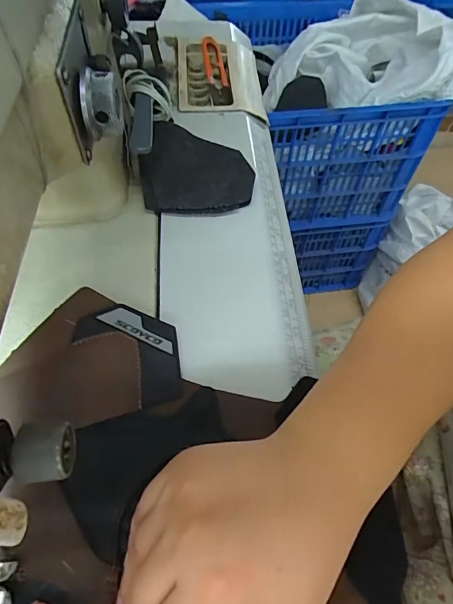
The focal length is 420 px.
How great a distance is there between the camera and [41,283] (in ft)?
1.101

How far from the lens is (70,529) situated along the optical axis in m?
0.244

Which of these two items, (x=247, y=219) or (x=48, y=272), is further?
(x=247, y=219)

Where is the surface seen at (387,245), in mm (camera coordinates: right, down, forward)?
(383, -135, 999)

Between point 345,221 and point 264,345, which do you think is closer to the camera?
point 264,345

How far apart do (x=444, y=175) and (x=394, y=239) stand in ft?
2.500

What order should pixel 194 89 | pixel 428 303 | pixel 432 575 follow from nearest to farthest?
pixel 428 303
pixel 432 575
pixel 194 89

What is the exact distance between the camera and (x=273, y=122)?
0.685 m

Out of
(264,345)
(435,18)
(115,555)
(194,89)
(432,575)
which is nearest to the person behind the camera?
(115,555)

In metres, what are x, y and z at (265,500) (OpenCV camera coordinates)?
(0.017, 0.086, 0.188)

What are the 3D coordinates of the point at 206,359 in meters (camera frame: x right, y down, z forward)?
(-0.014, 0.042, 0.310)

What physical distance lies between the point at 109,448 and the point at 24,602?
0.083 m

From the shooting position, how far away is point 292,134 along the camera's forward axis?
28.31 inches

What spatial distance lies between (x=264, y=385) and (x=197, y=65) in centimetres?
41.4

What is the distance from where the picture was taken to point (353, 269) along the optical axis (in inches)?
42.96

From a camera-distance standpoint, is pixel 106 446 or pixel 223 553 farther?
pixel 106 446

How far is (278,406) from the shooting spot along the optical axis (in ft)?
0.951

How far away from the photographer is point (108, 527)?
247 millimetres

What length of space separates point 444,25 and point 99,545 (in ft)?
2.823

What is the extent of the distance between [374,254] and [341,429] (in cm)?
91.1

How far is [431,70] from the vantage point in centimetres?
69.2

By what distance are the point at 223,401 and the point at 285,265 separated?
0.452 feet

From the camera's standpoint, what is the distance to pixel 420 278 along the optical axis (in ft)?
0.936
